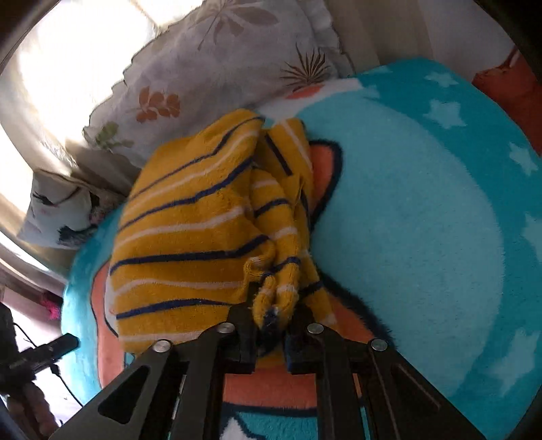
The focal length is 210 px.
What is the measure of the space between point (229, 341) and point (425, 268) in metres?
0.125

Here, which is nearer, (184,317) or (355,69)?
(184,317)

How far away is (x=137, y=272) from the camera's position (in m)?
0.133

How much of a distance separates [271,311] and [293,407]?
91 mm

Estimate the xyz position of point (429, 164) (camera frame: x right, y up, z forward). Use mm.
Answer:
(137, 58, 132)

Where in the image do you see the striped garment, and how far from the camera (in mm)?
[190, 230], 127 mm

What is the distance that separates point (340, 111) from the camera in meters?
0.203

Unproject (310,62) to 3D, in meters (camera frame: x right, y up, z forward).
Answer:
(0.065, 0.262, 0.237)

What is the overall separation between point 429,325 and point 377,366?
74 millimetres

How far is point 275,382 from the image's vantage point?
120 mm

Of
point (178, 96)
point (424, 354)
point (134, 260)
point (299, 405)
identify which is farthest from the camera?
point (178, 96)

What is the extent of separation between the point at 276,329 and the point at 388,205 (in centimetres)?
11.9

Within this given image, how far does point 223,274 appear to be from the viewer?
11.9 centimetres

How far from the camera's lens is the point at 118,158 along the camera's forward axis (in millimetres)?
358

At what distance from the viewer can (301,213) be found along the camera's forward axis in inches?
5.55

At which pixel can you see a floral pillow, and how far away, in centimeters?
(217, 71), 22.4 centimeters

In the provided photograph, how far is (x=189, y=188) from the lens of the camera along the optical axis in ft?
0.476

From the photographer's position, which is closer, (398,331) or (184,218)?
(398,331)

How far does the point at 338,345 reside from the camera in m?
0.067
